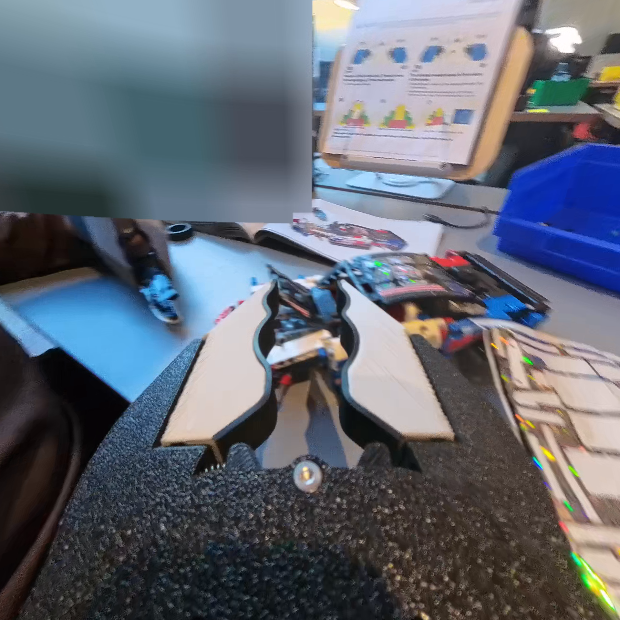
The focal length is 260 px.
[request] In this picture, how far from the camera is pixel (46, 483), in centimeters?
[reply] 22.2
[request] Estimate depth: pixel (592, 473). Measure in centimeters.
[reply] 14.8
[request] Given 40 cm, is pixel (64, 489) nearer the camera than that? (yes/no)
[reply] yes
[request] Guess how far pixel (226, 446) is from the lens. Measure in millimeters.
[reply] 63
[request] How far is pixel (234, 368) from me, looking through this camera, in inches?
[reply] 3.2
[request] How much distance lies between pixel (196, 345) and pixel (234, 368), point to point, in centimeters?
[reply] 2.0
